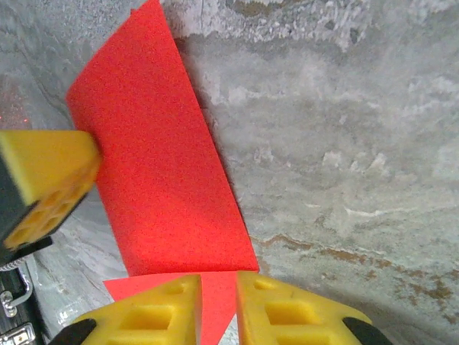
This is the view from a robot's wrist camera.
**Project the fingertip-to-red paper sheet at (217, 284) vector onto the approach axis: how long is it?**
24 mm

